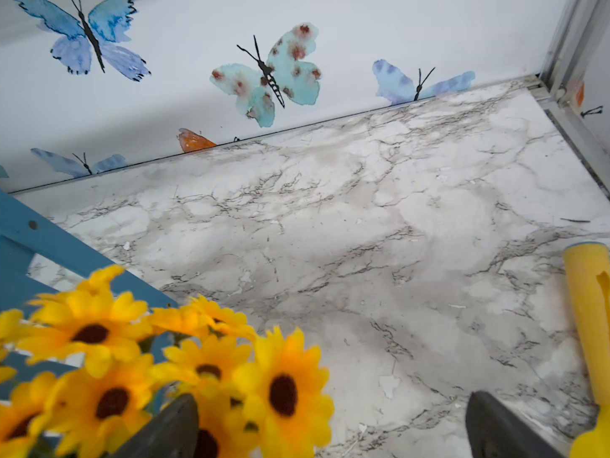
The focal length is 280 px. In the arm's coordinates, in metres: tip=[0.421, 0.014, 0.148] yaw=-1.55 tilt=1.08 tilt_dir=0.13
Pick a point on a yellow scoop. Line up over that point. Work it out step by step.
Yellow scoop: at (600, 348)
Spot straight below the gripper: (363, 437)
Error right in the image ≈ 0.157 m
Error up in the image ≈ 0.043 m
Image right, in the arm's axes = (cos(yaw), sin(yaw)) = (cos(-1.55), sin(-1.55)) = (0.021, -1.000)
Image up, in the arm's axes = (-sin(yaw), cos(yaw)) = (1.000, 0.021)
Move = error right × image right + error up × image up = 0.157 × (0.021, -1.000) + 0.043 × (1.000, 0.021) = (0.046, -0.156) m
New position = tip + move = (0.421, 0.014) + (0.046, -0.156) = (0.467, -0.142) m
Length of the move = √(0.046² + (-0.156)²) = 0.163 m
Lined up already (within 0.02 m)? 0.163 ≥ 0.02, so no
